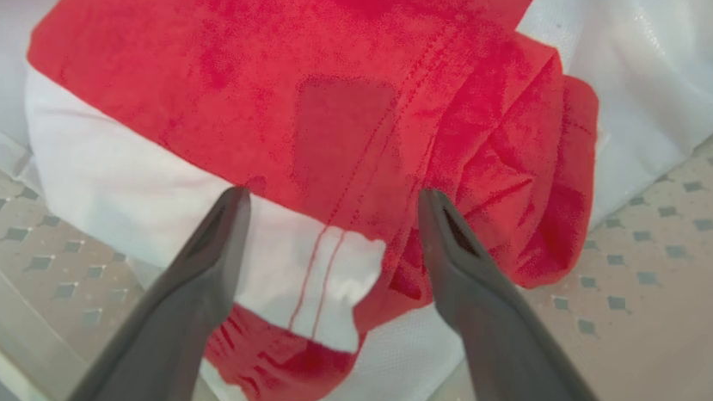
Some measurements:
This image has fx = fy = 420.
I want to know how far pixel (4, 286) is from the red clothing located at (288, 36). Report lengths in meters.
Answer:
0.111 meters
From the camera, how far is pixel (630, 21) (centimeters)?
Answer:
16.4 centimeters
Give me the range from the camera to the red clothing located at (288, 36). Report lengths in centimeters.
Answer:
12.4 centimeters
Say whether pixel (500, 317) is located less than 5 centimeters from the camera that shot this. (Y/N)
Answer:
N
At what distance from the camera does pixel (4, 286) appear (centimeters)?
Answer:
11.3 centimeters
